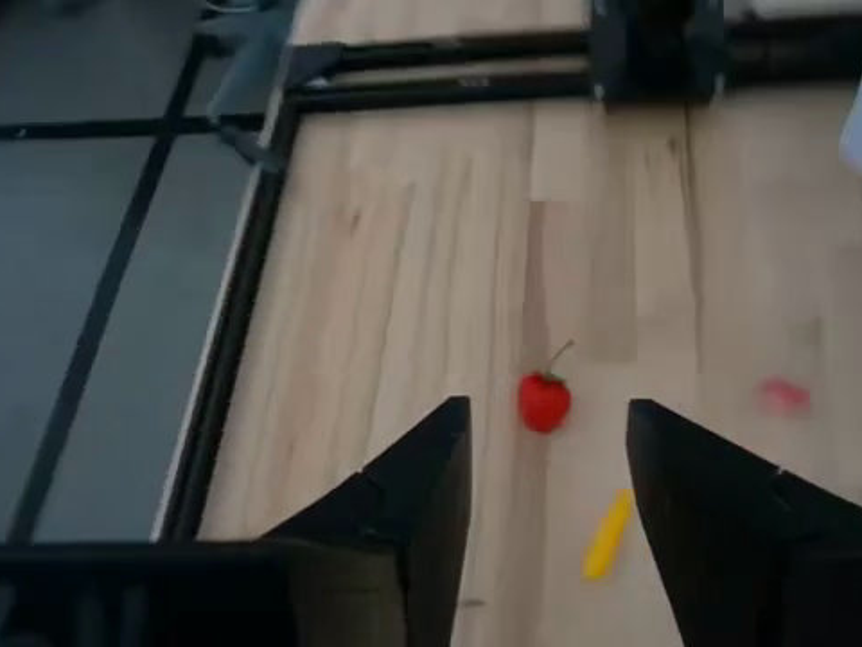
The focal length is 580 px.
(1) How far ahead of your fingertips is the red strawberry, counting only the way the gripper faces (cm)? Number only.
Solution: 28.6
